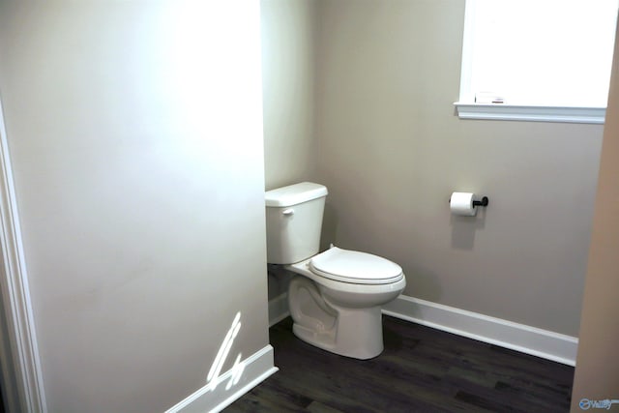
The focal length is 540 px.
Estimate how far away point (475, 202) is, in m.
2.678
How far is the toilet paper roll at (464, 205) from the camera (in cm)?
267.6
